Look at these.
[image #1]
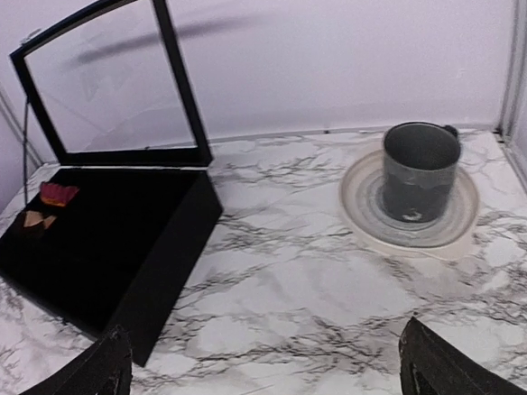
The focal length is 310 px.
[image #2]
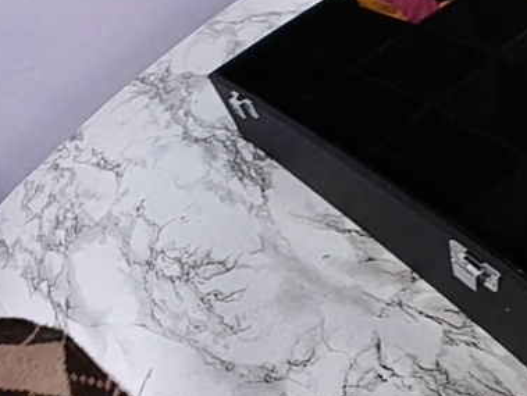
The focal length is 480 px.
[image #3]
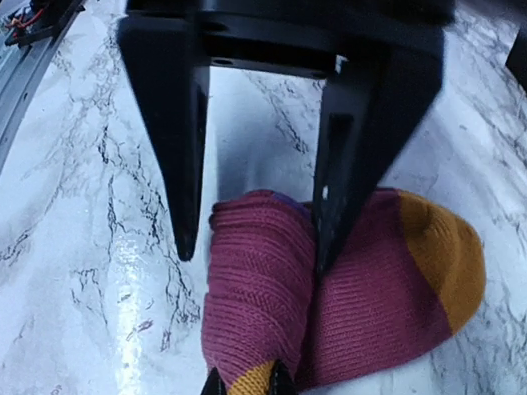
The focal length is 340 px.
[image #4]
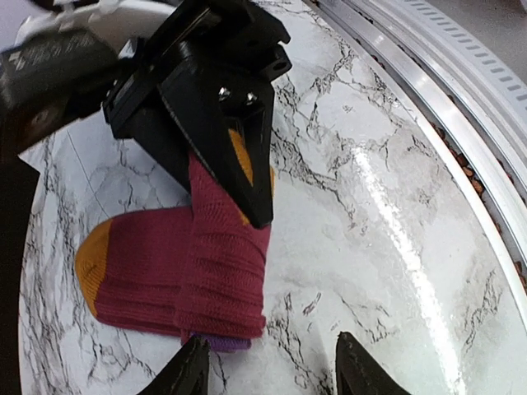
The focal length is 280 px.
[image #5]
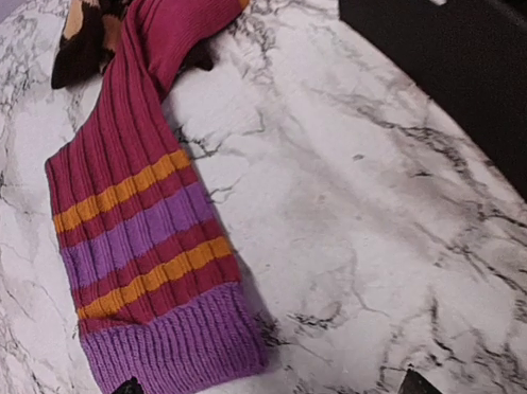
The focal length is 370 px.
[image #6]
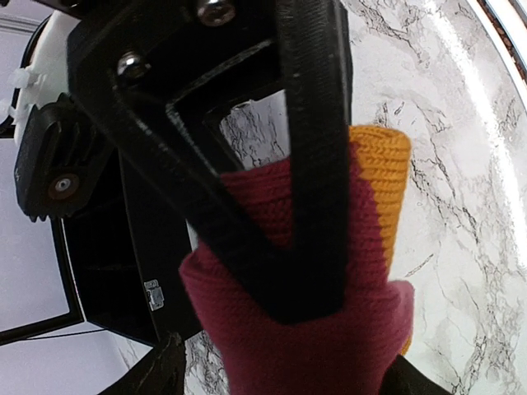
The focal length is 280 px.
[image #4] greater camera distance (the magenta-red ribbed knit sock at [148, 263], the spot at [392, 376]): magenta-red ribbed knit sock at [148, 263]
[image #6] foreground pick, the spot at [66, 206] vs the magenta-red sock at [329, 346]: magenta-red sock at [329, 346]
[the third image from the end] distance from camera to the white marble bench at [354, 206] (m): 0.140
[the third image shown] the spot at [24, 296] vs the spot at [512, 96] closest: spot at [24, 296]
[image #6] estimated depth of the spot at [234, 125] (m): 0.273
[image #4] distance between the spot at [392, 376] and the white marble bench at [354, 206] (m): 0.088
